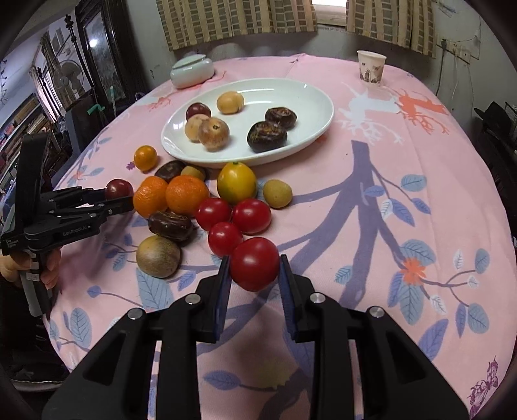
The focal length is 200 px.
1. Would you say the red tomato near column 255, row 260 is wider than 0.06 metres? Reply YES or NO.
NO
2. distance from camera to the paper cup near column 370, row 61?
0.293 metres, roughly.
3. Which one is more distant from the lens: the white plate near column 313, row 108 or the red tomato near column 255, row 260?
It would be the white plate.
